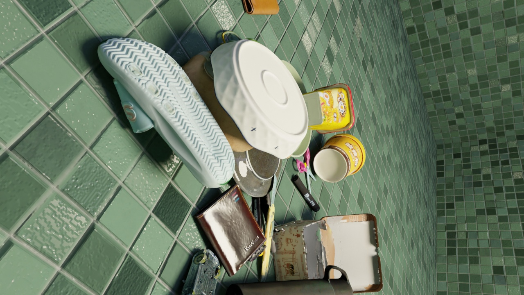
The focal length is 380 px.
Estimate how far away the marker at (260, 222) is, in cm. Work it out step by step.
Edge pixels: (256, 197), (261, 256)
Physical span across the view ≈ 11.4 cm
Apparent span = √((261 - 256)² + (256 - 197)²) = 59 px
Depth = focal length · physical span / apparent span = 380 · 11.4 / 59 = 73.4 cm
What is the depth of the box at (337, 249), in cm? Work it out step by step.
Edge pixels: (273, 257), (380, 257)
Physical span across the view ≈ 23.7 cm
Apparent span = 380 - 273 = 107 px
Depth = focal length · physical span / apparent span = 380 · 23.7 / 107 = 84.2 cm
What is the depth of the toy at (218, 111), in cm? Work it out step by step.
Edge pixels: (194, 55), (238, 152)
Physical span across the view ≈ 17.3 cm
Apparent span = √((238 - 194)² + (152 - 55)²) = 107 px
Depth = focal length · physical span / apparent span = 380 · 17.3 / 107 = 61.4 cm
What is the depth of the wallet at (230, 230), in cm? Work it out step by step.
Edge pixels: (216, 200), (250, 260)
Physical span across the view ≈ 11.6 cm
Apparent span = √((250 - 216)² + (260 - 200)²) = 69 px
Depth = focal length · physical span / apparent span = 380 · 11.6 / 69 = 63.9 cm
